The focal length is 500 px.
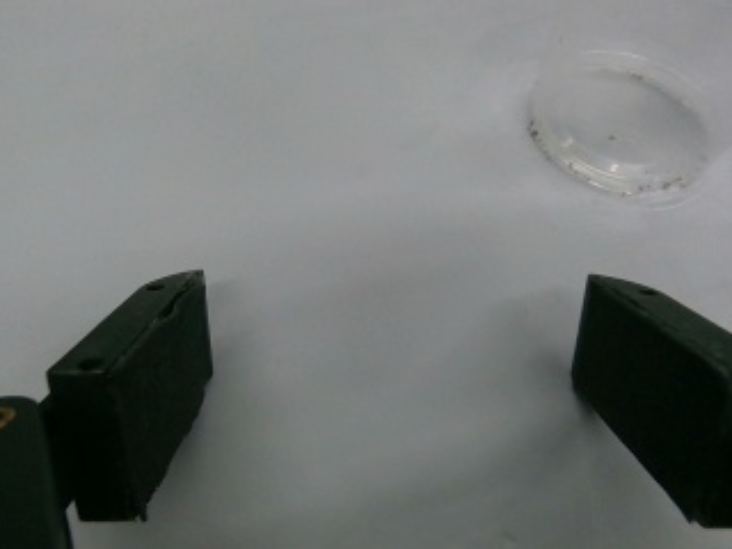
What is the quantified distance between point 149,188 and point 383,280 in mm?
65

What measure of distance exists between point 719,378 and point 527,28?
0.133 m

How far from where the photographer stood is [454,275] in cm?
11.7

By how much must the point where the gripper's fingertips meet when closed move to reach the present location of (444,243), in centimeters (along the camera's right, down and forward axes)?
(1.5, -1.5, 0.7)

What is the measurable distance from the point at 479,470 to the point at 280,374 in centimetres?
4.4

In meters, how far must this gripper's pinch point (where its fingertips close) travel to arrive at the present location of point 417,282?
0.009

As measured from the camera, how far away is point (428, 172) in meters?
0.131

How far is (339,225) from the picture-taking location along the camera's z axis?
12.2 centimetres

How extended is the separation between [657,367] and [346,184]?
0.266 feet

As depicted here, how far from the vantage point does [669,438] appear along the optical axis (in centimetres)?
7.2

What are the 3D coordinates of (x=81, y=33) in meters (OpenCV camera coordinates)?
(-0.091, -0.077, 0.153)

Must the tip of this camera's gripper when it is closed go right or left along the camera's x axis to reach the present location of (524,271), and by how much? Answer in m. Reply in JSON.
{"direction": "right", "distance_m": 0.033}

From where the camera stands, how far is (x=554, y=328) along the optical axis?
0.111 meters

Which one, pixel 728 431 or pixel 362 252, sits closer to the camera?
pixel 728 431

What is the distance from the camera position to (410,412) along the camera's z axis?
0.101 m

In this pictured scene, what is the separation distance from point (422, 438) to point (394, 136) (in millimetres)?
80

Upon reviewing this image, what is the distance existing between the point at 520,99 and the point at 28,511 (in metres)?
0.145

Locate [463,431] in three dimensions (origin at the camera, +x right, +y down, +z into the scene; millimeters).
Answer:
(19, 31, 100)

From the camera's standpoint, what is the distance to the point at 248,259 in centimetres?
11.6

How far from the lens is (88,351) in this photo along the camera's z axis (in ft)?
0.209

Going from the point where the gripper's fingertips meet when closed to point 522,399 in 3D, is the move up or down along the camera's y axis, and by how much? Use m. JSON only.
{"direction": "down", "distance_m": 0.018}

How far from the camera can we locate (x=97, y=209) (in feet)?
0.399

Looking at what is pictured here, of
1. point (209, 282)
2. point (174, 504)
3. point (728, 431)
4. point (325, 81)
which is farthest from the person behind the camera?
point (325, 81)

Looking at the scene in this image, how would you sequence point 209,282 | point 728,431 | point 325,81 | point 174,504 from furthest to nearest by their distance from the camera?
point 325,81 > point 209,282 > point 174,504 > point 728,431

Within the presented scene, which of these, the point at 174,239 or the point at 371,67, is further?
the point at 371,67

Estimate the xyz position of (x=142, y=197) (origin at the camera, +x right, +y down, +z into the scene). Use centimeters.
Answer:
(-5.7, -2.0, 12.4)

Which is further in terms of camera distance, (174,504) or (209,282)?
(209,282)
